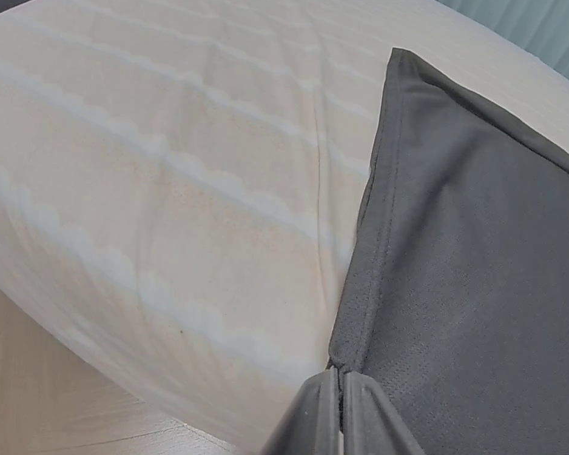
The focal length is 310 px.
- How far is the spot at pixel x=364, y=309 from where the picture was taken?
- about 148 mm
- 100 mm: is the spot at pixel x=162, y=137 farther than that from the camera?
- yes
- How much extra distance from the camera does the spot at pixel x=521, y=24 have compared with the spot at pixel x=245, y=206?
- about 879 mm
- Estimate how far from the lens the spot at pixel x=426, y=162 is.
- about 236 mm
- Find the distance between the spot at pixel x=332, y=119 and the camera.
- about 257 mm
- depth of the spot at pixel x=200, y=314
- about 153 mm
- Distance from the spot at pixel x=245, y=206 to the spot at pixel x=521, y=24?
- about 1726 mm
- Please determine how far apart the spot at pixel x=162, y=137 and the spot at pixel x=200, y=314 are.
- about 121 mm
